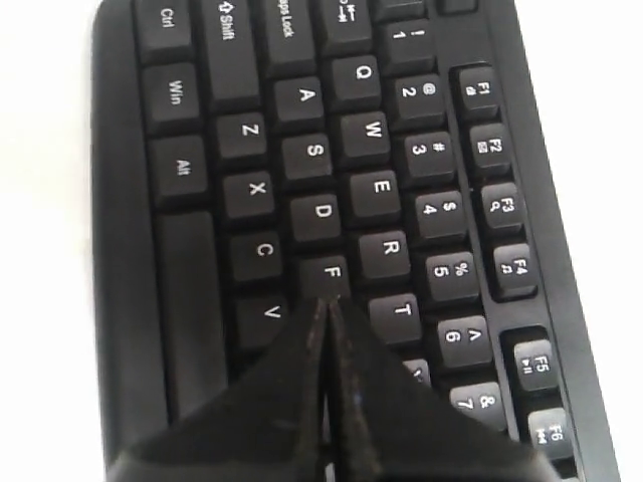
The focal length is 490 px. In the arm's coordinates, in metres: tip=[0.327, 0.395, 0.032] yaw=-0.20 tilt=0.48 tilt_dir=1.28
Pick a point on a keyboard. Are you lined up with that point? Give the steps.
Keyboard: at (295, 150)
Spot straight below the gripper: (320, 346)
Error right in the picture ≈ -0.009 m
Error up in the picture ≈ 0.058 m
Picture right, in the arm's axes = (cos(yaw), sin(yaw)) = (cos(-0.20), sin(-0.20)) = (0.980, -0.199)
Picture up, in the arm's axes = (-sin(yaw), cos(yaw)) = (0.199, 0.980)
Move = error right · picture right + error up · picture up = -0.009 · (0.980, -0.199) + 0.058 · (0.199, 0.980) = (0.003, 0.059) m
New position = tip + move = (0.327, 0.395) + (0.003, 0.059) = (0.330, 0.454) m
Distance to move = √(0.003² + 0.059²) = 0.059 m
Lined up (within 0.02 m)? 0.059 ≥ 0.02, so no
